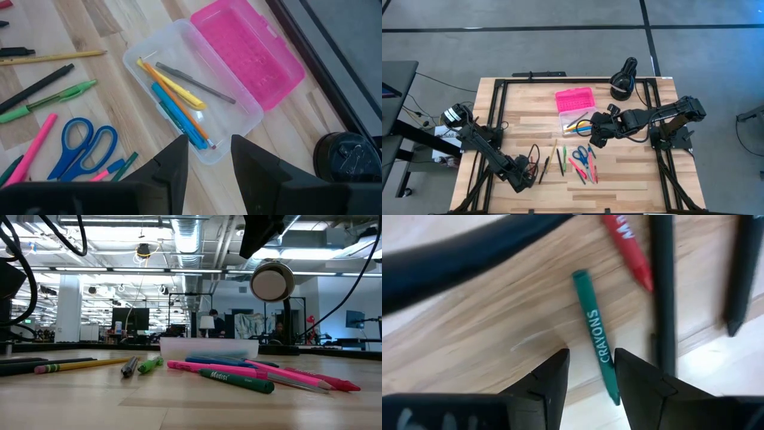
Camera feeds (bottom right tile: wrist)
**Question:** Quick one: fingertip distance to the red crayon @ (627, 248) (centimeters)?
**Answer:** Roughly 6 centimetres

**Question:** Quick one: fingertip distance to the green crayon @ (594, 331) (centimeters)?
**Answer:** Roughly 2 centimetres

